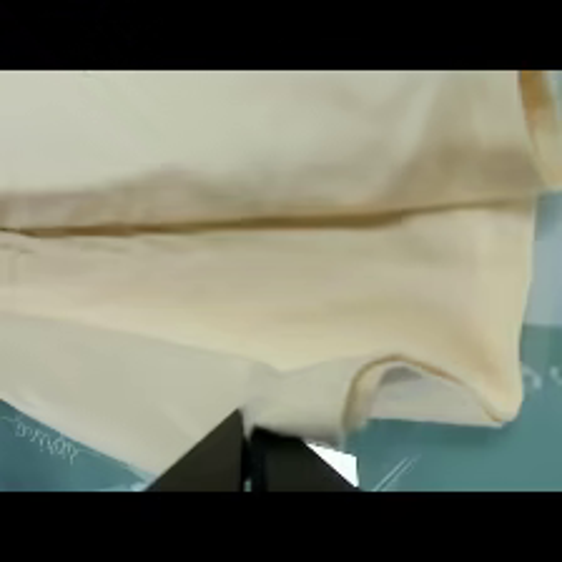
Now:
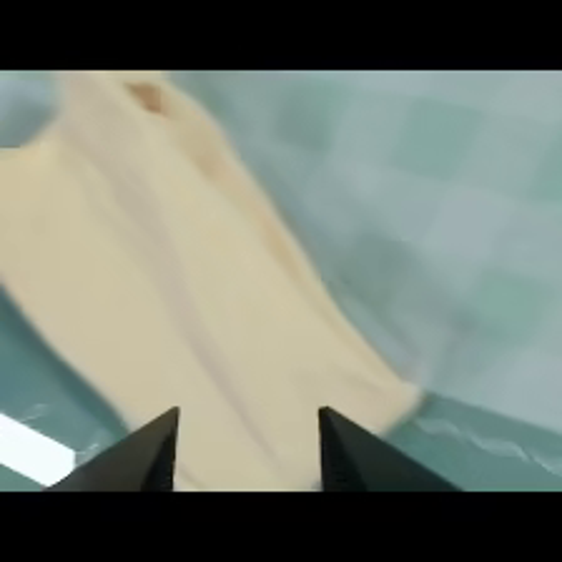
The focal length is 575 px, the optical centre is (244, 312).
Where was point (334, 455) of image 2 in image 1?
on the gripper
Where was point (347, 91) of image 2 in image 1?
out of view
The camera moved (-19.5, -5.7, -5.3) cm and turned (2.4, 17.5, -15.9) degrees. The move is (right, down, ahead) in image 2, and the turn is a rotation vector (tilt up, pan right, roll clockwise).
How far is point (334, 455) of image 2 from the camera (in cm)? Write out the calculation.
Match in image 1: it moves with the camera, so can't triangulate
Depth by eye: about 17.2 cm
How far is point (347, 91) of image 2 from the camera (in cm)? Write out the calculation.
Match in image 1: out of view, so can't triangulate
Depth by eye: about 33.3 cm
